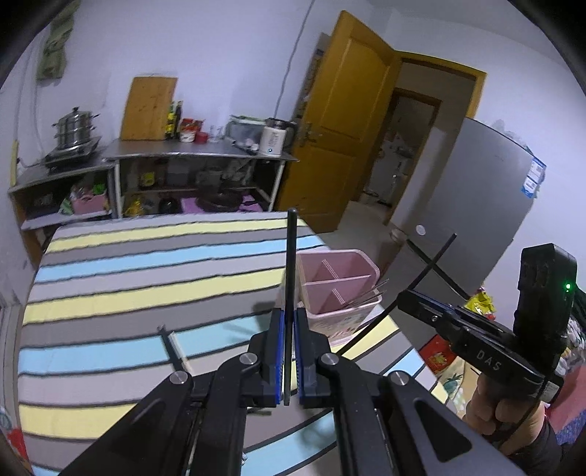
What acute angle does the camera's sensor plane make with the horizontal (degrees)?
59 deg
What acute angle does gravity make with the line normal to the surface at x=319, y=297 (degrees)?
83 deg
